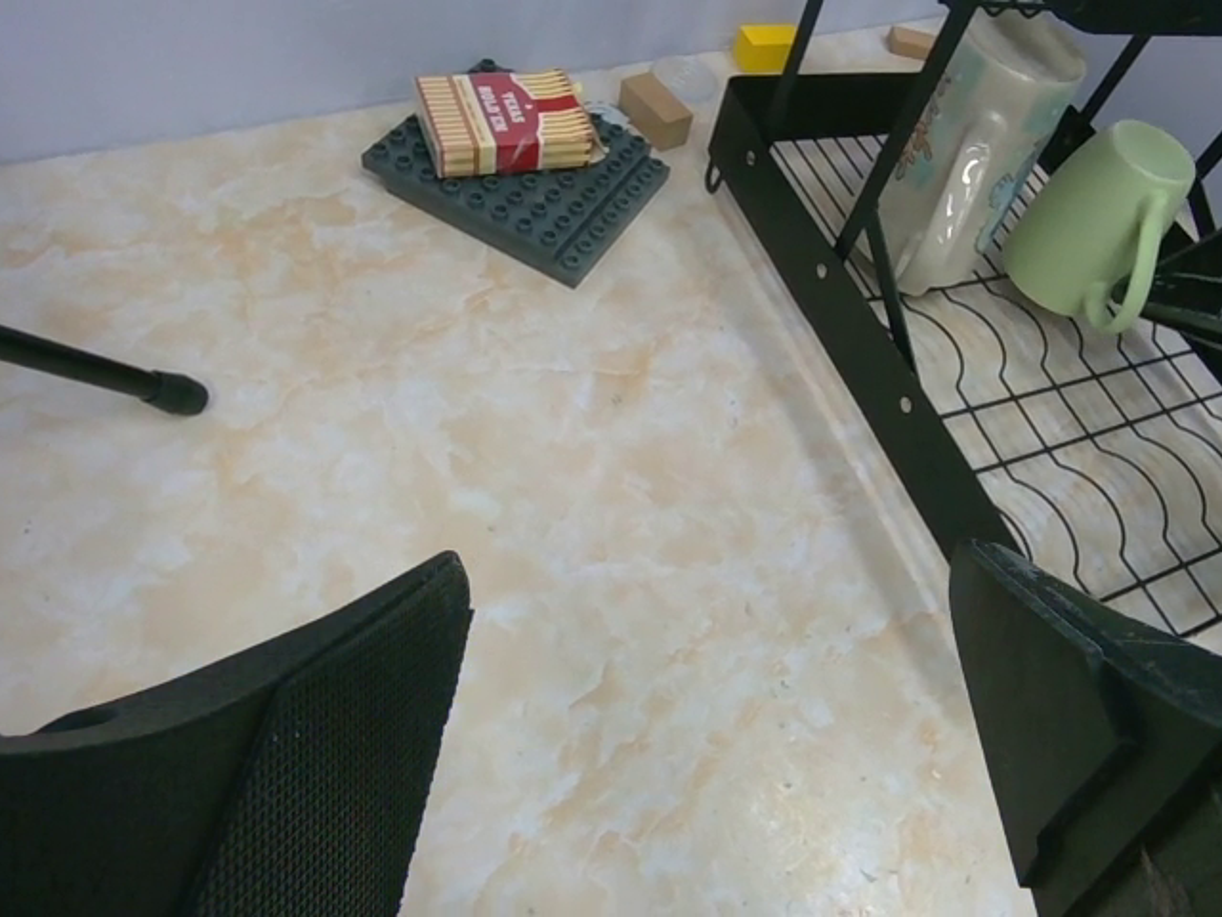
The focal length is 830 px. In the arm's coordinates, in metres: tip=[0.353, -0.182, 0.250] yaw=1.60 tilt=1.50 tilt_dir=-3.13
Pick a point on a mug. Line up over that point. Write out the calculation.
Mug: pixel (1091, 228)
Going straight down, the gripper lands at: (591, 834)
Offset right in the picture ≈ 0.261 m
Offset up in the picture ≈ 0.330 m
Picture right, in the arm's axes = (cos(yaw), sin(yaw)) = (cos(1.60), sin(1.60)) = (-0.029, 1.000)
Picture up, in the arm's axes = (-sin(yaw), cos(yaw)) = (-1.000, -0.029)
Move = offset right · picture right + offset up · picture up = 0.261 · (-0.029, 1.000) + 0.330 · (-1.000, -0.029) = (-0.338, 0.251) m
Target = tip + move = (0.353, -0.182) + (-0.338, 0.251) = (0.015, 0.069) m
Length of the move = √((-0.338)² + 0.251²) = 0.421 m
Lined up before the move (within 0.02 m)? 0.421 ≥ 0.02, so no
